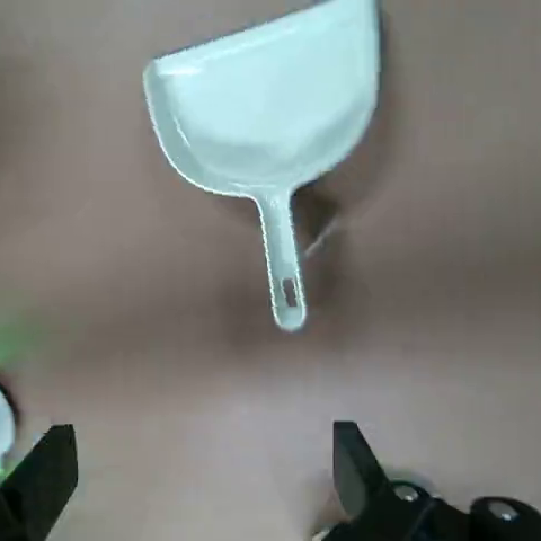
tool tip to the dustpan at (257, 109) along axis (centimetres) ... 32.5
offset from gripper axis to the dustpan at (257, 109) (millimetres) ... 33 right / 189 up
